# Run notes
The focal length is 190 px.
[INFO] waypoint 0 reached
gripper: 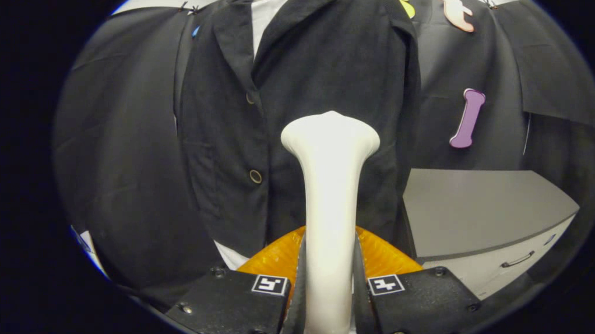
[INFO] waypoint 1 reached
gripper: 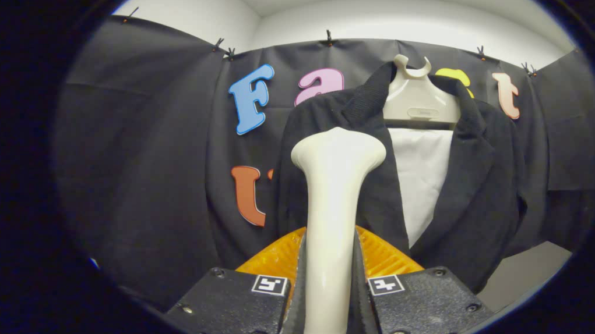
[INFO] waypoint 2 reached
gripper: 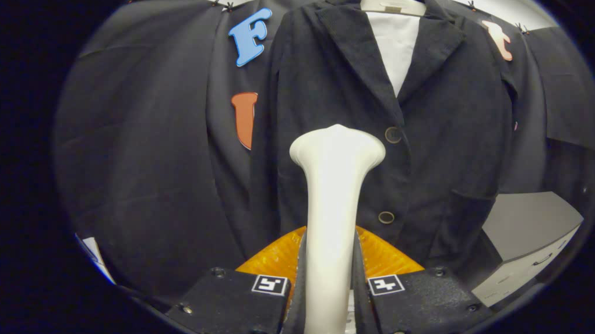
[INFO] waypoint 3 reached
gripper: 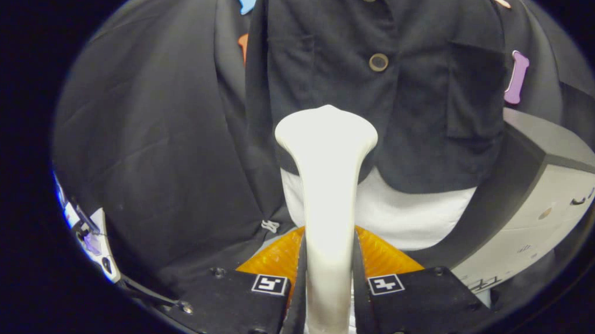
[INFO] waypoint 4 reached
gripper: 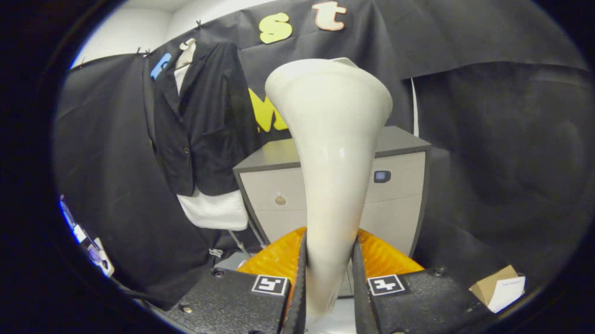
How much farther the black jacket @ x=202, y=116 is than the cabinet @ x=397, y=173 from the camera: 0.131 meters.
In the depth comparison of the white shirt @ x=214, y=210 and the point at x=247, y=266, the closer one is the point at x=247, y=266.
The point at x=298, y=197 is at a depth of 0.525 meters.
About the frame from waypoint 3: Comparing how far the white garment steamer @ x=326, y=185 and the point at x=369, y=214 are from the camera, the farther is the point at x=369, y=214.
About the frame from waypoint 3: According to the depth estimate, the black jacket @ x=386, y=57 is 0.176 meters from the camera.
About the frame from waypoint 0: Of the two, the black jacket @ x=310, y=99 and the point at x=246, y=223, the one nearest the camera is the black jacket @ x=310, y=99.
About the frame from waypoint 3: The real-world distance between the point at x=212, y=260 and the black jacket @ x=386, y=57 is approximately 1.598 meters.
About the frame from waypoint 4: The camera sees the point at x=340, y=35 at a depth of 0.799 meters.
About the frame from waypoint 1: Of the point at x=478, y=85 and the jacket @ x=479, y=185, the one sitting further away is the point at x=478, y=85.
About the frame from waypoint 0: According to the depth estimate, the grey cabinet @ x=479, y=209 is 0.212 meters from the camera.
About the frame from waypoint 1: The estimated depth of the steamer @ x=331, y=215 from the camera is 0.119 meters.
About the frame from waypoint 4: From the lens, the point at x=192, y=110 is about 0.579 meters away.
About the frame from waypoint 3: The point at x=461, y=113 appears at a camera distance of 0.168 meters.
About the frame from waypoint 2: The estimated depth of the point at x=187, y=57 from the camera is 0.671 meters.
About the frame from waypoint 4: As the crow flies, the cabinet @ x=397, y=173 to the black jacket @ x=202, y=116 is 0.642 meters.
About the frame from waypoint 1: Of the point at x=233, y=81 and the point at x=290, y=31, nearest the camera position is the point at x=233, y=81.
